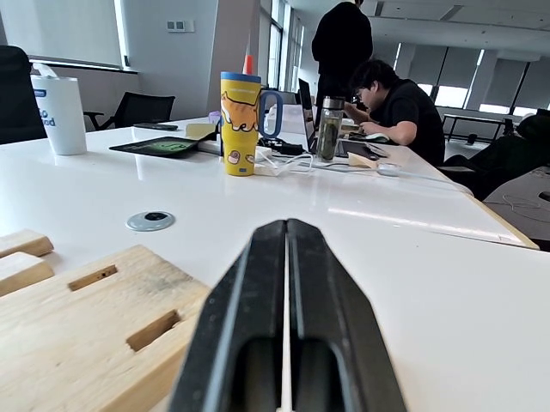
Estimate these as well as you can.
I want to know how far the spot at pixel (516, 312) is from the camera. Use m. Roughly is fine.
0.25 meters

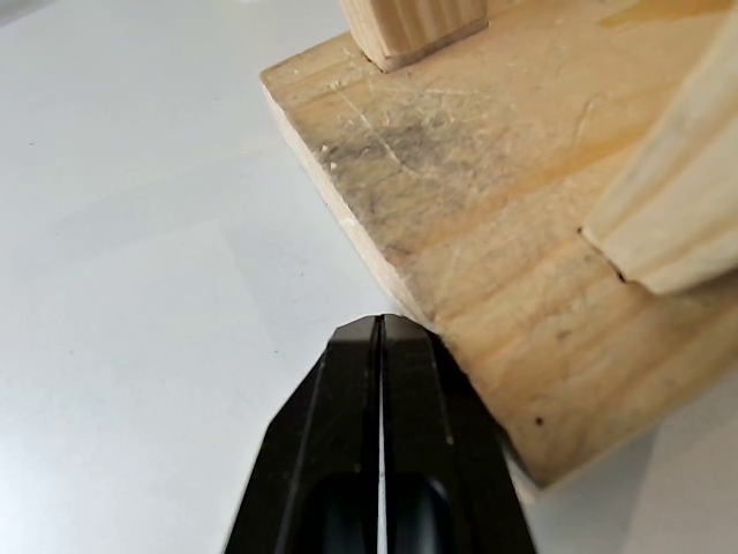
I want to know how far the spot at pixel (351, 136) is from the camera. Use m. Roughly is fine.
0.11 meters

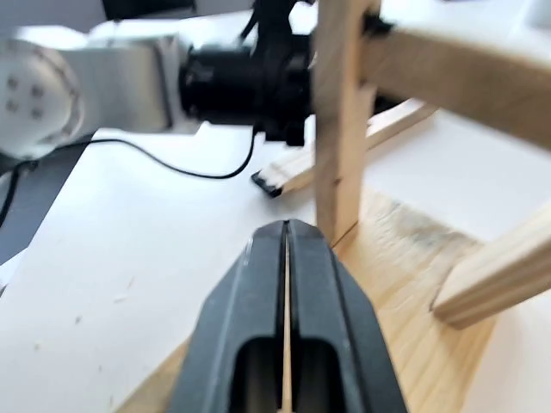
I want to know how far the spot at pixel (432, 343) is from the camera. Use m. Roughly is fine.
0.16 meters

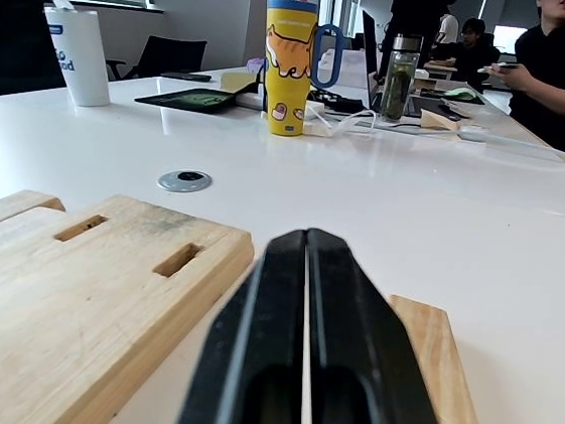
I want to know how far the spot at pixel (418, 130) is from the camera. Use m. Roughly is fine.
0.69 meters

